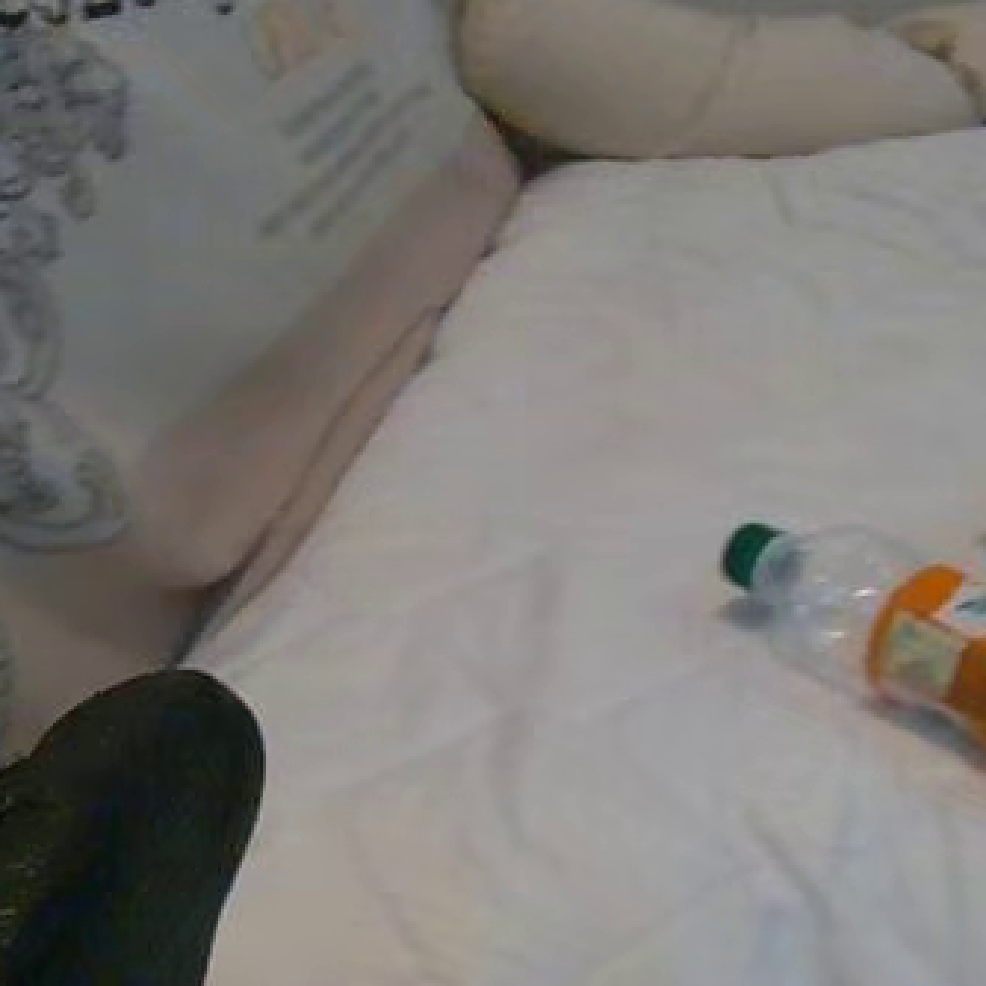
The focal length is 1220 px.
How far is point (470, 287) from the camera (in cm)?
93.2
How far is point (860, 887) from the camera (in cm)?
40.2
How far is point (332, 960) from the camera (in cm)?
40.4
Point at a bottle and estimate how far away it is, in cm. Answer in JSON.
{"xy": [875, 618], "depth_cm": 44.8}
